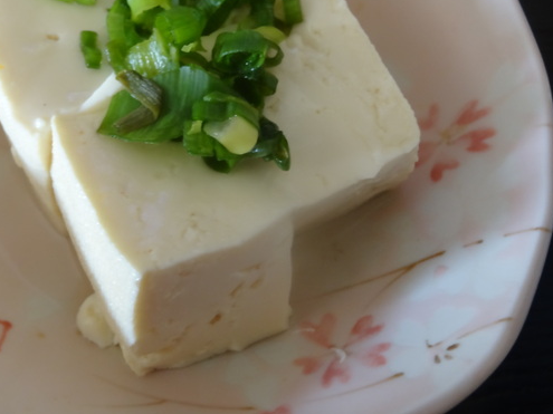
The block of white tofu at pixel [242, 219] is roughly 43 mm across.
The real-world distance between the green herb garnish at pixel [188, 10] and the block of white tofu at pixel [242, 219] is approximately 38 mm.
